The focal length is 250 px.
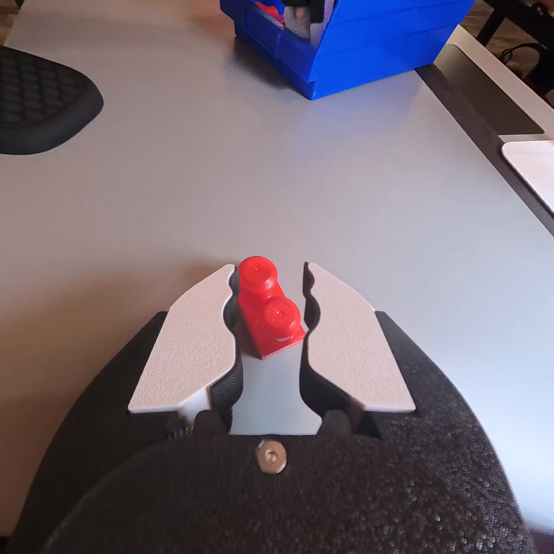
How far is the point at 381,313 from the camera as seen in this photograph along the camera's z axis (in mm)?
93

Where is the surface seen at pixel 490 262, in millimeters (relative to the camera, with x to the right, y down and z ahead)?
(202, -14, 240)

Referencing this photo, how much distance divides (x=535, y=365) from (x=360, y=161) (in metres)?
0.24

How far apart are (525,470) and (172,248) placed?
0.29m

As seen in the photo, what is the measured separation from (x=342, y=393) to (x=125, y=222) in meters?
0.22

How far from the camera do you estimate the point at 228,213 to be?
0.23 meters

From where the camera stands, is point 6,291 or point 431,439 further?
point 6,291

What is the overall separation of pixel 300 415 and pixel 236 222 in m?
0.16

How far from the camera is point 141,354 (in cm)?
7.5

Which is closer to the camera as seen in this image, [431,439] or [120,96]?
[431,439]

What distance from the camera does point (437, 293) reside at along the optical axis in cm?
21.6

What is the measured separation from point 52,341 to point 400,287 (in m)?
0.26

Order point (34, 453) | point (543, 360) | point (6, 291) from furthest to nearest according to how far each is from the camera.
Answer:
point (543, 360), point (6, 291), point (34, 453)

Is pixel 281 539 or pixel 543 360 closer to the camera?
pixel 281 539

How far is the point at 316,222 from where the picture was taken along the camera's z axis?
23.5cm

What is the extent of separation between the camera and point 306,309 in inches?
4.16

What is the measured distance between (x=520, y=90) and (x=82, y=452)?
0.67 metres

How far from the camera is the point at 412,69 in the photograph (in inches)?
15.92

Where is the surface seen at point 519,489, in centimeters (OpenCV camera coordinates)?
(15.1, 13.3, 15.5)

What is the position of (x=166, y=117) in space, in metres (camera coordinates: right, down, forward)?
(-0.122, -0.176, 0.276)

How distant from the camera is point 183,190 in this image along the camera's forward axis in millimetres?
232

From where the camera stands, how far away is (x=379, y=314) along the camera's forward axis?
92 millimetres

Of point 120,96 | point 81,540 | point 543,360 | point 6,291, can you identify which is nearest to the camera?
point 81,540
